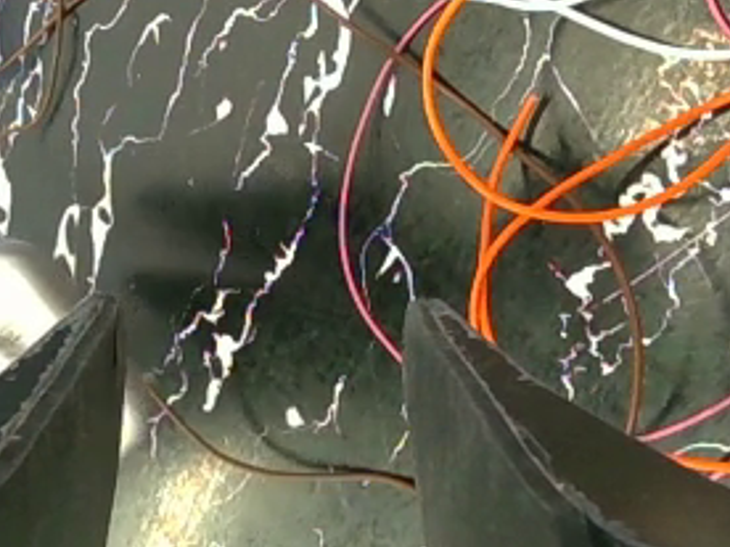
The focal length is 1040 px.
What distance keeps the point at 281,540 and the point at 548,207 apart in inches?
5.13

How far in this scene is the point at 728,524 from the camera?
7.2 centimetres

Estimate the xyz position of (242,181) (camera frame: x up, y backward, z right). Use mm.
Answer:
(27, -297, -36)

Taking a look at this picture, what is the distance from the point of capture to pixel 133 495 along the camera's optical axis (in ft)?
1.129

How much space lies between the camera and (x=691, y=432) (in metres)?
0.227

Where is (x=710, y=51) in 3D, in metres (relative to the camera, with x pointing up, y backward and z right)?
(0.045, -0.211, 0.069)

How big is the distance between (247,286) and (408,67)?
0.083m

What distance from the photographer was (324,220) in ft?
0.920

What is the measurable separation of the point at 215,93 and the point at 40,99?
87 mm

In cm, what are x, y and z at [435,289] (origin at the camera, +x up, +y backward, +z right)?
(-0.4, -26.1, 1.7)

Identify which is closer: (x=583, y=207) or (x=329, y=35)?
(x=583, y=207)

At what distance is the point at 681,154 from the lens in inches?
8.65

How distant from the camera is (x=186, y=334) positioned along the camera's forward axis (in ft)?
1.047

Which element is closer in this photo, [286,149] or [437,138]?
[437,138]

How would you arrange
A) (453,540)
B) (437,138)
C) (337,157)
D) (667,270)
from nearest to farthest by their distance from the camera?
(453,540), (667,270), (437,138), (337,157)

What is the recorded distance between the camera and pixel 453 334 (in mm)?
127

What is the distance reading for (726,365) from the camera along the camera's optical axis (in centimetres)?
22.0

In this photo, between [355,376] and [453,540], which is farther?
[355,376]

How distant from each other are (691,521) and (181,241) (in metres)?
0.257

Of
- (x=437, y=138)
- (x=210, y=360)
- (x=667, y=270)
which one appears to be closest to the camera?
(x=667, y=270)

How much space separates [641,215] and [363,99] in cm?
7.9

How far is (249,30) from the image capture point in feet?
0.946

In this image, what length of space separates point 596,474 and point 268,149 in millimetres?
214
